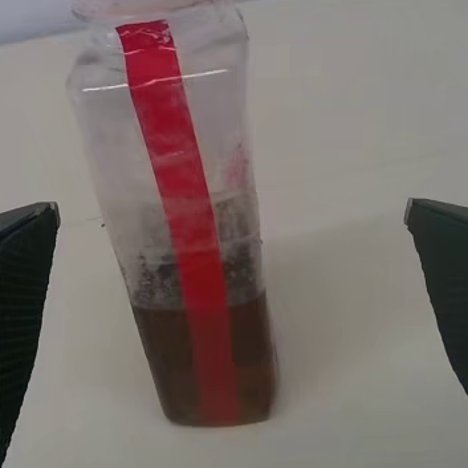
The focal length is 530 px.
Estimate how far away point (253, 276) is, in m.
0.159
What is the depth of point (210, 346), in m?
0.166
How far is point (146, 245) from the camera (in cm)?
15.1
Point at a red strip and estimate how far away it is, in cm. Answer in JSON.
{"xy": [158, 94], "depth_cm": 12.6}
